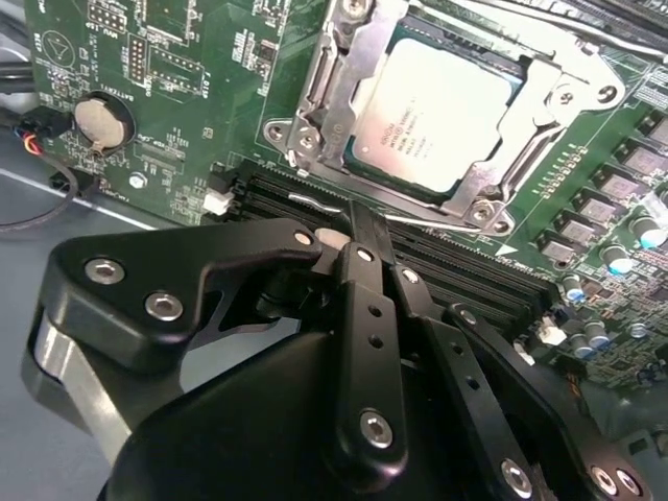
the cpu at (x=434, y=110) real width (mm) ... 45
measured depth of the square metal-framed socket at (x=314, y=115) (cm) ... 14.6
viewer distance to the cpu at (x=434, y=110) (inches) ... 5.2
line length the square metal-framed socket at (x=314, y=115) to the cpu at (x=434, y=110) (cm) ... 4.1
